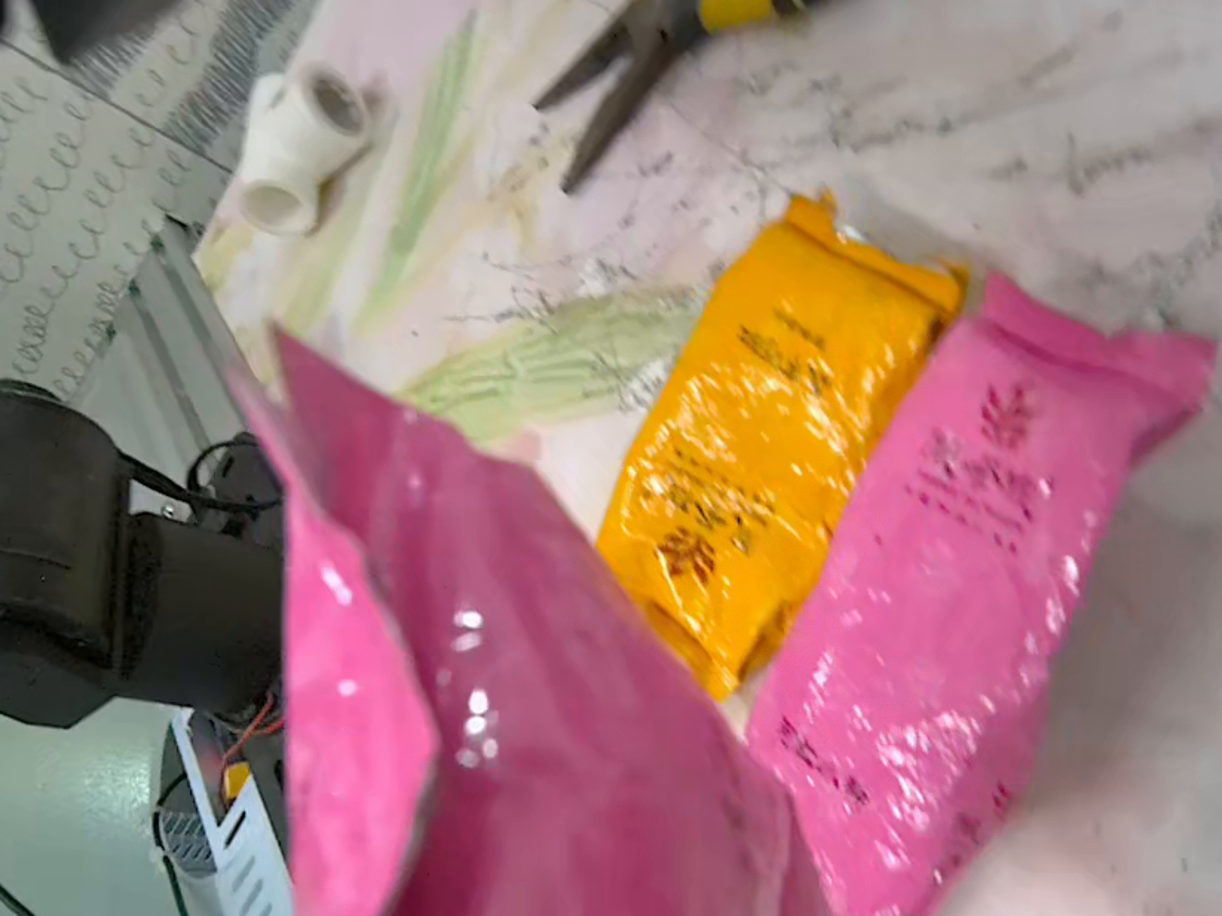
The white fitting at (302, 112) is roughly 5 cm across.
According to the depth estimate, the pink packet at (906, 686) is 20 cm from the camera.
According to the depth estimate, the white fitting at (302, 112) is 43 cm from the camera.
